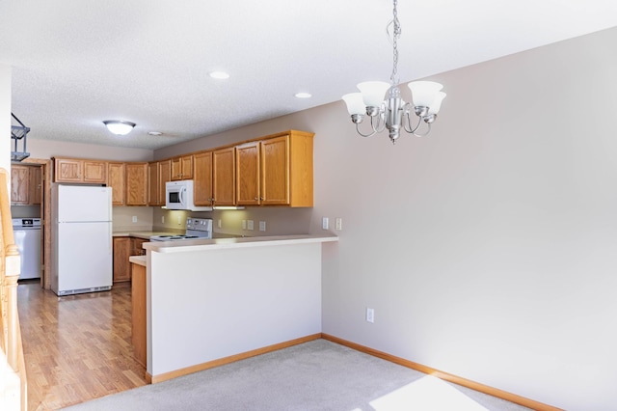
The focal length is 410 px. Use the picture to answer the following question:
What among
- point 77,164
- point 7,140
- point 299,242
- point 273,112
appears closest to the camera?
point 7,140

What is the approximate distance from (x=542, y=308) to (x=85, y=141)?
6.51 metres

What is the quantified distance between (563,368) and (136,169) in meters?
6.49

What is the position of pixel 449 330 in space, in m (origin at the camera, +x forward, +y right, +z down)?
(3.12, 1.06, 0.94)

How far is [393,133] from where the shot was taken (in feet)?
6.50

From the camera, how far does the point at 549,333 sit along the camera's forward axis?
261 cm

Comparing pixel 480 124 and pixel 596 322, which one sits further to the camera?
pixel 480 124

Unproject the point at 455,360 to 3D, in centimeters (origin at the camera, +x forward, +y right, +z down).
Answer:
(308, 109, 115)

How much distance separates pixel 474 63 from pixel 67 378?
3.82 meters

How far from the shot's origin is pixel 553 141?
262 cm

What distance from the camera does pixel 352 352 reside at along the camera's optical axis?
3742 millimetres

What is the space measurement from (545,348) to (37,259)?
7.75 meters

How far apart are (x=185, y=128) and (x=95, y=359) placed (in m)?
3.01

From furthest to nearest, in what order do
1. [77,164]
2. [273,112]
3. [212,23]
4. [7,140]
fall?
[77,164], [273,112], [7,140], [212,23]

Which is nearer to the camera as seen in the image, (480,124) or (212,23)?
(212,23)

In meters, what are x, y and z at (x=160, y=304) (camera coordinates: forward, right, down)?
(3.13, -1.12, 0.75)

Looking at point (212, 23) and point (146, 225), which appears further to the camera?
point (146, 225)

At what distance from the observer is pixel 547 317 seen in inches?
103

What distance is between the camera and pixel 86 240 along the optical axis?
621 cm

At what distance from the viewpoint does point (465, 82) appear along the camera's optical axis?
3051 mm

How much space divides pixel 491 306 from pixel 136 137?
208 inches

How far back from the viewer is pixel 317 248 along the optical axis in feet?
13.7

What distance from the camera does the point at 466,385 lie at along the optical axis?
3.00m
